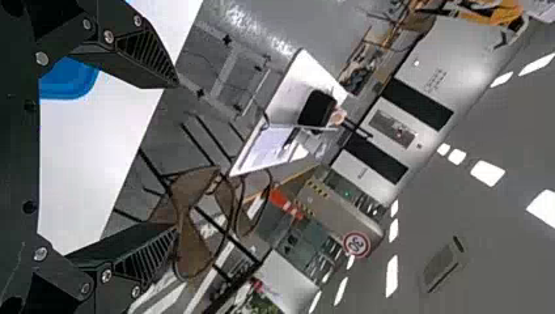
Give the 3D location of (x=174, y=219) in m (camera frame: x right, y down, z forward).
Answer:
(-0.627, 0.386, 1.719)

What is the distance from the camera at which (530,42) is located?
7.44 m

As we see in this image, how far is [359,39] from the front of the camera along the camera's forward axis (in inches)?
159.70

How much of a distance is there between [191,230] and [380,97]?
8994 mm

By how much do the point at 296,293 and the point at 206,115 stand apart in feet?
31.59

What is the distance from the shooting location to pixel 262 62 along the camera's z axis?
47.73 inches

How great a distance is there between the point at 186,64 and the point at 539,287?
303.9 centimetres

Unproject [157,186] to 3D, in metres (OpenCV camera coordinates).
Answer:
(-0.954, 0.243, 2.245)

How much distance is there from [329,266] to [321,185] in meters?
3.32

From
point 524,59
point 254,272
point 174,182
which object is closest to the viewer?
point 174,182

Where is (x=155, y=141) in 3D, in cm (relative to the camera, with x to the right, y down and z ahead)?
(-78.9, -9.0, 181.5)

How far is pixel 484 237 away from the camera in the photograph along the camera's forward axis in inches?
130.03

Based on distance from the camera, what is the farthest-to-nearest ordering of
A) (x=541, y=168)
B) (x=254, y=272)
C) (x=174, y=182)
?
(x=541, y=168) → (x=254, y=272) → (x=174, y=182)

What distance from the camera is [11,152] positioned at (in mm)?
76

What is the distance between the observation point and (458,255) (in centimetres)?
352.5

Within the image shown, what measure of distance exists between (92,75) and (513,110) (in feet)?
22.57

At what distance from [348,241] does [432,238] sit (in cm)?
136.4

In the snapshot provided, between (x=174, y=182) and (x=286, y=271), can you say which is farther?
(x=286, y=271)

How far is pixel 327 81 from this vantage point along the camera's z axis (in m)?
1.55

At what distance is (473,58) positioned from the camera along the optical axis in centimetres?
830.5

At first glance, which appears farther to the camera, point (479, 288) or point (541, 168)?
point (541, 168)

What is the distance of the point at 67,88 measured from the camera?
298mm

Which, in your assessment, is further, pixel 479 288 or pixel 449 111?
pixel 449 111
